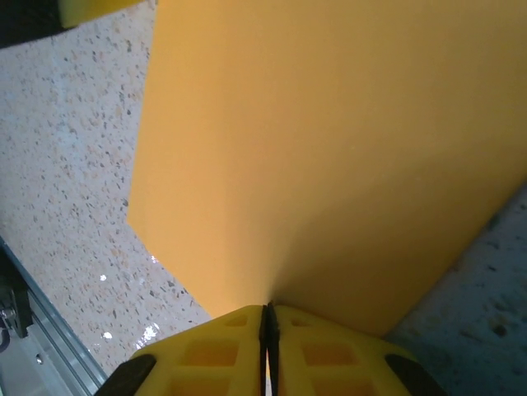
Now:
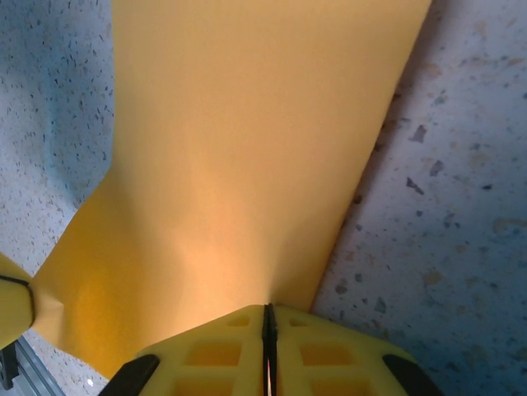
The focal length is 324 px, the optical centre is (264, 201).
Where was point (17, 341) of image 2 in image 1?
[30, 289]
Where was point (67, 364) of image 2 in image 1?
[83, 311]
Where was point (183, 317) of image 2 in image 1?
[230, 246]
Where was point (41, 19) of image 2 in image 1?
out of view
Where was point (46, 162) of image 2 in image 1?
[56, 71]
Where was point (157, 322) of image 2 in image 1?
[194, 256]
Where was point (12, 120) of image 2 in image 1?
hidden
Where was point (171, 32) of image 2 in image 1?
out of view
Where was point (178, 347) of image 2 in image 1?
on the gripper
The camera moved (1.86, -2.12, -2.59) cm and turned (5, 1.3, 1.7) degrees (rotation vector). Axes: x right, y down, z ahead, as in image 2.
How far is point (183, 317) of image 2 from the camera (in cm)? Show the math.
Match in image 1: (230, 246)
Lens distortion: small
With the camera's turn undone = (230, 246) rotated by (-5, -1.3, -1.7) degrees = (224, 277)
Disparity in x = 224 - 183 = 41 px
Pixels from centre = 224 - 264 = -40 px
Depth = (focal length * move right - pixels from centre * move ahead) / disparity = (324 * 1.86 - (-40) * (-2.59)) / 41 = (602.64 - 103.6) / 41 = 499.04 / 41 = 12.2 cm
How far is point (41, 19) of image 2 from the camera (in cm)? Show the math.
Match in image 1: out of view, so can't triangulate
Depth ~ 14.2 cm
